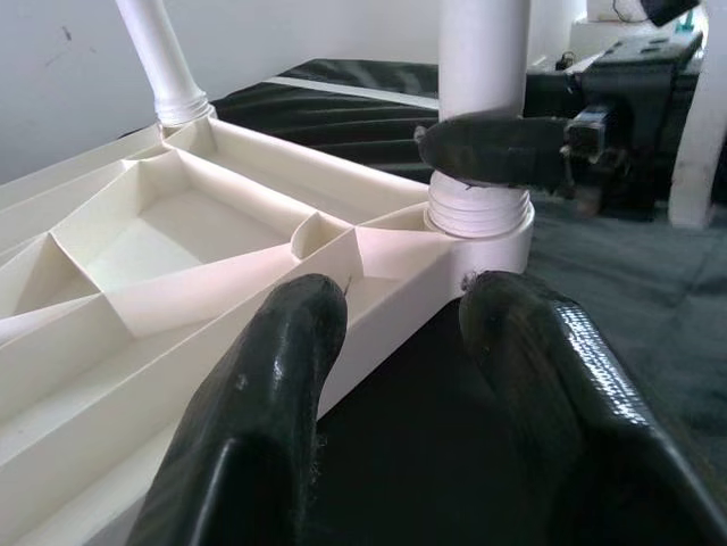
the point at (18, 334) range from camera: 22 cm
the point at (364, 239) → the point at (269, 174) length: 14 cm
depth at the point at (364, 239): 23 cm
